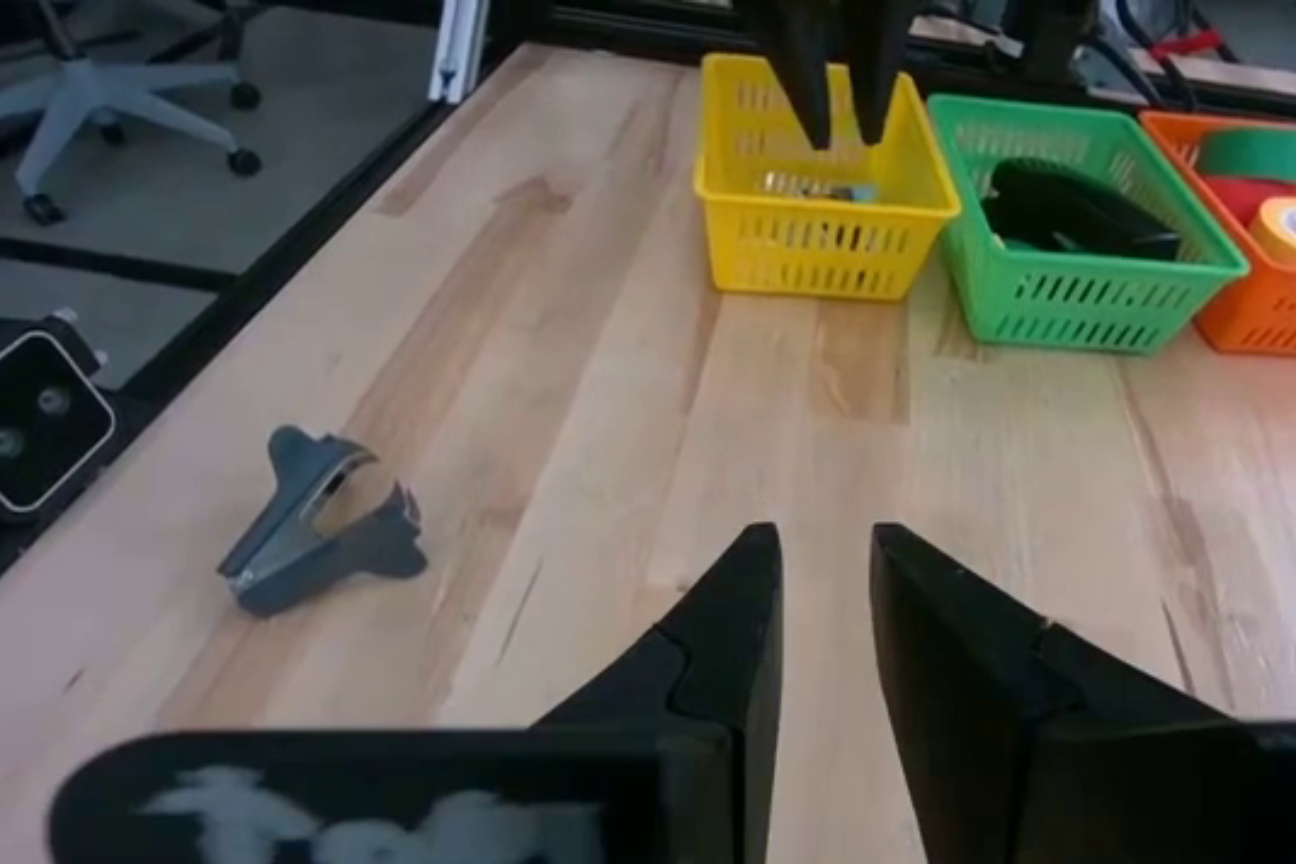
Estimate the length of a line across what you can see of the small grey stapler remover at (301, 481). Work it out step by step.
Real size ≈ 5.1 cm
Endpoints: (286, 425), (331, 586)
Apparent size = √((331 − 286)² + (586 − 425)²) = 167 px
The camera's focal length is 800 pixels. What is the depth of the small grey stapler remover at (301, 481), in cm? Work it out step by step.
Depth = focal length × real size / apparent size = 800 × 5.1 / 167 = 24.4 cm
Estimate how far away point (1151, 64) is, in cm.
58.8
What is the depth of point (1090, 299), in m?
0.33
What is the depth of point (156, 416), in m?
0.28
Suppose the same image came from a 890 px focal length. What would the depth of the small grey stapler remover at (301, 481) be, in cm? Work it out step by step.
Depth = focal length × real size / apparent size = 890 × 5.1 / 167 = 27.2 cm
